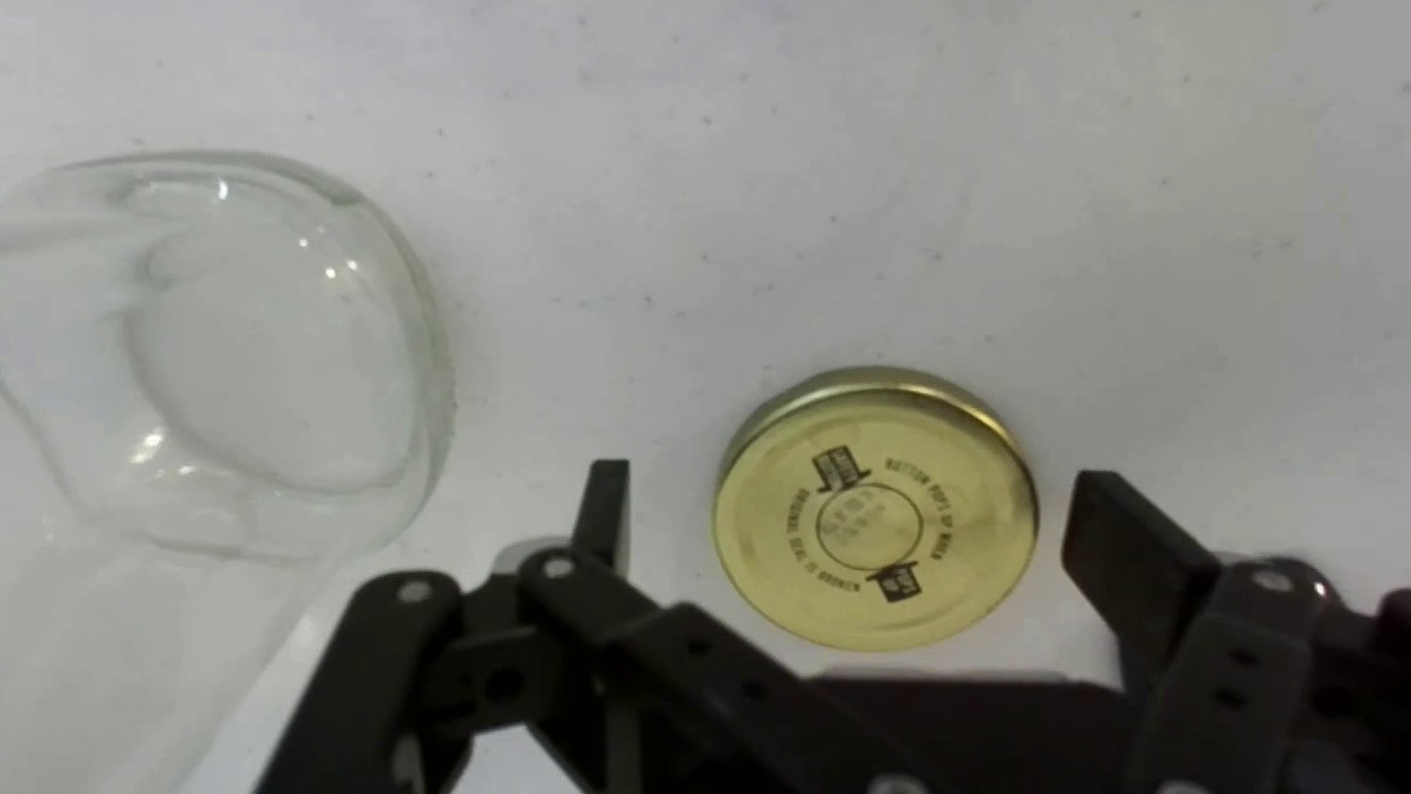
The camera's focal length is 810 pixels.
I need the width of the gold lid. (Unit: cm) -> ~6.5 centimetres.
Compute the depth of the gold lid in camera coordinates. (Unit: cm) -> ~16.4 centimetres.
